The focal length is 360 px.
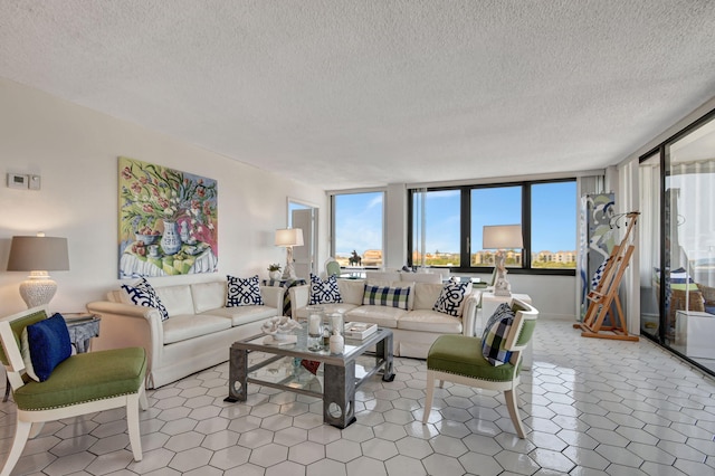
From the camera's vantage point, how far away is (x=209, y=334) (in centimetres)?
353

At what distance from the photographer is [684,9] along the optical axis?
6.29 feet

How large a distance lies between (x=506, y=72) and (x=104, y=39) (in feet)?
8.73

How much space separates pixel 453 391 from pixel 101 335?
3.11m

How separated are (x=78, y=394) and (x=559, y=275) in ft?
21.0

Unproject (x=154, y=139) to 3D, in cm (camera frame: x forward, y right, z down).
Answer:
(397, -224, -109)

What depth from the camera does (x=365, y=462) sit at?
77.1 inches

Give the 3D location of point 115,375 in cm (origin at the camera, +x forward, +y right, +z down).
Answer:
(200, -135, 77)

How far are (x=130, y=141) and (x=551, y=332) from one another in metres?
5.77

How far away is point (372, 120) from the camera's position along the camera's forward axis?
3570 millimetres

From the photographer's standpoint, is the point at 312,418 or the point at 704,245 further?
the point at 704,245

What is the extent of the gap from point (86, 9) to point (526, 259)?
254 inches

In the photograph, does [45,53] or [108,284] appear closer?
[45,53]

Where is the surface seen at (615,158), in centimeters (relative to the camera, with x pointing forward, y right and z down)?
(504, 362, -112)

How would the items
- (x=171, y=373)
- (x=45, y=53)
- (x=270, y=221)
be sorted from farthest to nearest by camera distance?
1. (x=270, y=221)
2. (x=171, y=373)
3. (x=45, y=53)

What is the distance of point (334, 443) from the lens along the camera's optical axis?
215 centimetres

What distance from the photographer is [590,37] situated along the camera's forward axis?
7.08ft

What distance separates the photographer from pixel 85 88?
2916 millimetres

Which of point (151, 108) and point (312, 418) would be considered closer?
point (312, 418)

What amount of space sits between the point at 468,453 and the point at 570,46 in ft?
8.35

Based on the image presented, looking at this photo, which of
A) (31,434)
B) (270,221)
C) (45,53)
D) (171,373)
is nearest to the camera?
(31,434)

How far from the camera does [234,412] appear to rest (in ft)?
8.34

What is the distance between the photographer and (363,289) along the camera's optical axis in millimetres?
4629
